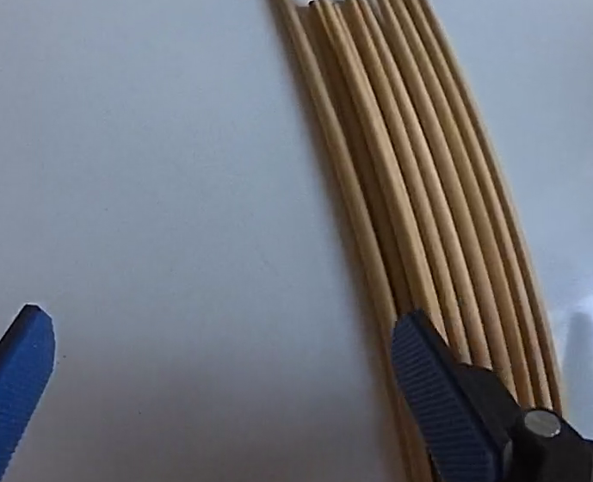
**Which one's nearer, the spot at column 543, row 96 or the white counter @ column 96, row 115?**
the white counter @ column 96, row 115

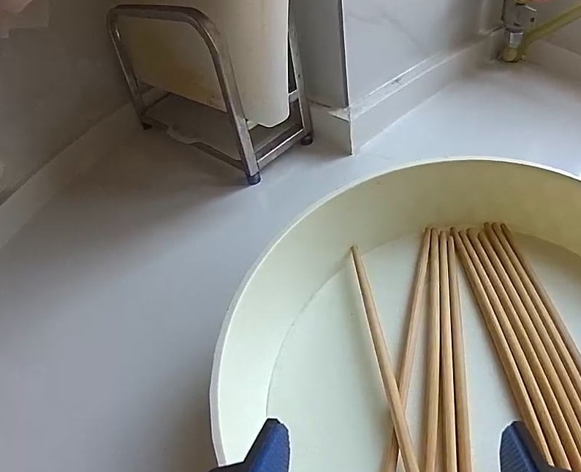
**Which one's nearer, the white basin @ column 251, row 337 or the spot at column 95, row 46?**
the white basin @ column 251, row 337

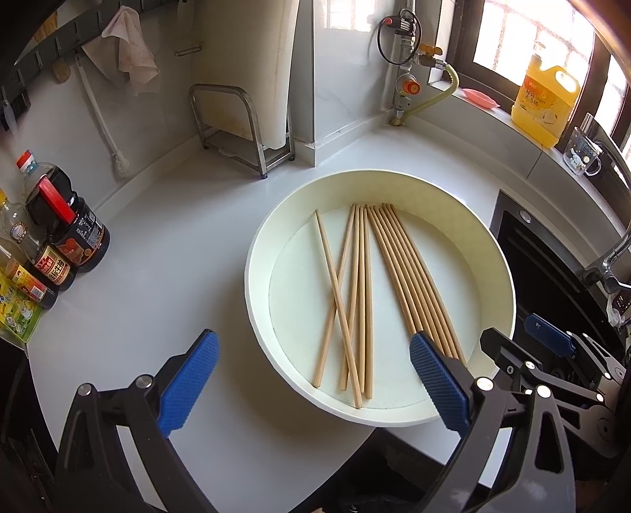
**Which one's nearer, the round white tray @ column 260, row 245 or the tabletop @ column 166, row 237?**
the round white tray

